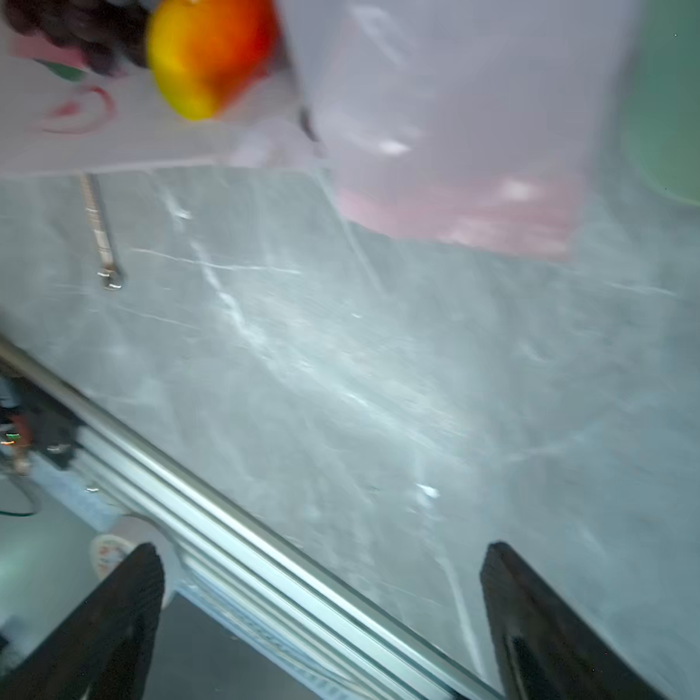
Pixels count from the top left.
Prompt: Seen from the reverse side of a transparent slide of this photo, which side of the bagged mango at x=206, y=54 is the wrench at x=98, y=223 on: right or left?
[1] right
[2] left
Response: 1

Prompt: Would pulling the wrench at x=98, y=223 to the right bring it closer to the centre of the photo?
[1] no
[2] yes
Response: 2

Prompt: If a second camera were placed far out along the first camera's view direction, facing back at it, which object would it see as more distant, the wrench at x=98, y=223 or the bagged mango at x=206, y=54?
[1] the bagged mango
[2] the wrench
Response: 1

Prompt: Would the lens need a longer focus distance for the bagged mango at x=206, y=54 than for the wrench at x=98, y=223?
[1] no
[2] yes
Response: 1

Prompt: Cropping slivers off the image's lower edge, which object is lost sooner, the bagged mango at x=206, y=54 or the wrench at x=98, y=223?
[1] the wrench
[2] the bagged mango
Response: 1

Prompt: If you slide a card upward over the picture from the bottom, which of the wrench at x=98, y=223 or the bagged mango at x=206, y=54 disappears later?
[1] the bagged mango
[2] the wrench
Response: 1

